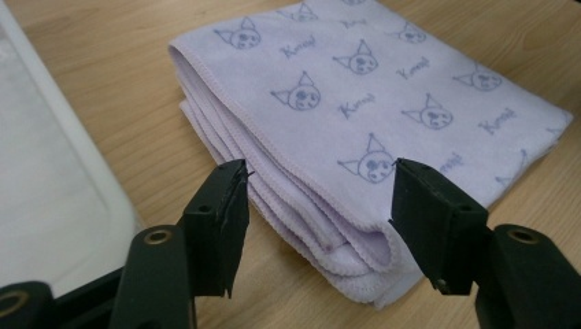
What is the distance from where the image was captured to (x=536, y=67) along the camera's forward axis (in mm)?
242

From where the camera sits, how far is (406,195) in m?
0.092

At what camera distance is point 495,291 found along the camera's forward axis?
0.207 feet

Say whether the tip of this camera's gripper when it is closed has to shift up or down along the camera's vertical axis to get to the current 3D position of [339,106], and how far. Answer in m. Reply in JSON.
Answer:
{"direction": "up", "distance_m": 0.037}

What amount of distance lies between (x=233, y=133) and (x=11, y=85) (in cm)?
17.6

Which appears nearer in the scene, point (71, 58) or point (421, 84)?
point (421, 84)

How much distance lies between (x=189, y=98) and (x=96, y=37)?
0.131 m

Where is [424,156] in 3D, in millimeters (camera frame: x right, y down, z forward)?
(72, -4, 160)

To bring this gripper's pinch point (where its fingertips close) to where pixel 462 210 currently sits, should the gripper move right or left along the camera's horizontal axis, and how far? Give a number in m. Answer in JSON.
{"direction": "right", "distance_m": 0.031}

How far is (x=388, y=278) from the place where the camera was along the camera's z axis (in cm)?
12.9

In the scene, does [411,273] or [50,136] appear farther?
[50,136]

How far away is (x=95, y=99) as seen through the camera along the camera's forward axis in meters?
0.210

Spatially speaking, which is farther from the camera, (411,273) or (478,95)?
(478,95)

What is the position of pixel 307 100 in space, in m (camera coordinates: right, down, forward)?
(0.010, -0.038, 0.179)

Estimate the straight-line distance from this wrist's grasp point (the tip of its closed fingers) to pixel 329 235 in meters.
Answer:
0.039

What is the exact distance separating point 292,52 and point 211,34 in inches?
2.10

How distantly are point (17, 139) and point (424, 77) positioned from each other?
0.263 metres

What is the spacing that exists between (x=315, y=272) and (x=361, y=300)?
0.093 ft

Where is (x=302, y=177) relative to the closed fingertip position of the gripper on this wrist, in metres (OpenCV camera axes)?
(-0.004, 0.004, 0.039)

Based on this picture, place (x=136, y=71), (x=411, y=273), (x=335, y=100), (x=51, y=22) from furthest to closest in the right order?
(x=51, y=22)
(x=136, y=71)
(x=335, y=100)
(x=411, y=273)

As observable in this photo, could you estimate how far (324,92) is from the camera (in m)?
0.183

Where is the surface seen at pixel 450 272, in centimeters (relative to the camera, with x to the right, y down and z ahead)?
(4.0, 2.7, 7.4)

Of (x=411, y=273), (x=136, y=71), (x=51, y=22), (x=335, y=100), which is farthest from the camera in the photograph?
(x=51, y=22)

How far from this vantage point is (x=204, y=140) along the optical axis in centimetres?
18.0

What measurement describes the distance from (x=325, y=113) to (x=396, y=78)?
0.189ft

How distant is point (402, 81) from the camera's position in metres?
0.192

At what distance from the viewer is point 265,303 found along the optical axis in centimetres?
14.3
